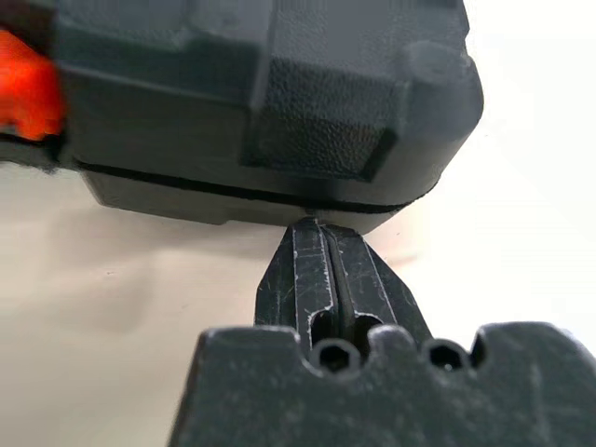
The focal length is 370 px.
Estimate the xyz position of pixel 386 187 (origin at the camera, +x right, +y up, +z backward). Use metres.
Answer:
(0.021, 0.008, -0.084)

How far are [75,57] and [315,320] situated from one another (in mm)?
58

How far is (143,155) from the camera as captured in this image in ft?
0.241

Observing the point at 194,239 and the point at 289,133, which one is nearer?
the point at 289,133

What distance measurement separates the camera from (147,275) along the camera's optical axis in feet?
0.330

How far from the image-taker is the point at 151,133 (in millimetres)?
68

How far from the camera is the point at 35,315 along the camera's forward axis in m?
0.093

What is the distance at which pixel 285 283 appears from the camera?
6.8 centimetres

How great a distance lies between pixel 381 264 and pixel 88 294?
76mm

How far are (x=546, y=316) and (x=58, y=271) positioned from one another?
0.147 metres

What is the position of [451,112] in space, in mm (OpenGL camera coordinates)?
(30, 21, -71)

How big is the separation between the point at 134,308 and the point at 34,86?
0.187 ft

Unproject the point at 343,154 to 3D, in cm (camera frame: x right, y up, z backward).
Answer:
(1.0, 1.3, -7.2)

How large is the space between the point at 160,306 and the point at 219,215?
0.095 ft

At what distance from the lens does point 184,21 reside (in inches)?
2.37

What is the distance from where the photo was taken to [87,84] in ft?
0.199

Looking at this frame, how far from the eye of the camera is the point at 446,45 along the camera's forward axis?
7.3 cm

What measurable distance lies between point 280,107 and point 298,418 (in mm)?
48

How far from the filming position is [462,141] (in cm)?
7.5

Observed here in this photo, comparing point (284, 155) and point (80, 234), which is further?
point (80, 234)
